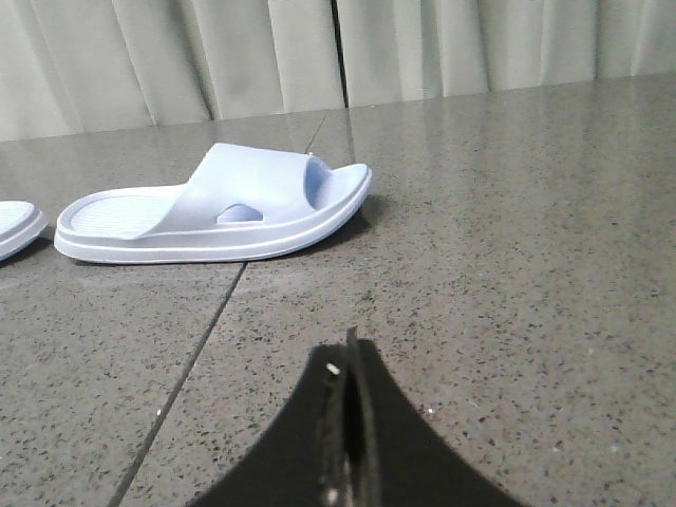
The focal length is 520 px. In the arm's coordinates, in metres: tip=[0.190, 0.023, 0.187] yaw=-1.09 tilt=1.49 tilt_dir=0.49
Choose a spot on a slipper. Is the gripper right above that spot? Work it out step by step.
Slipper: pixel (251, 203)
Going straight down, the gripper lands: below the image
Error right in the image ≈ -0.067 m
Error up in the image ≈ 0.233 m
Image right, in the arm's axes = (cos(yaw), sin(yaw)) = (cos(-1.09), sin(-1.09)) = (0.462, -0.887)
Image up, in the arm's axes = (-sin(yaw), cos(yaw)) = (0.887, 0.462)
Move = error right × image right + error up × image up = -0.067 × (0.462, -0.887) + 0.233 × (0.887, 0.462) = (0.176, 0.167) m
Goal = tip + move = (0.190, 0.023) + (0.176, 0.167) = (0.366, 0.190) m
Length of the move = √(0.176² + 0.167²) = 0.243 m
Lined up (within 0.02 m)? 0.243 ≥ 0.02, so no
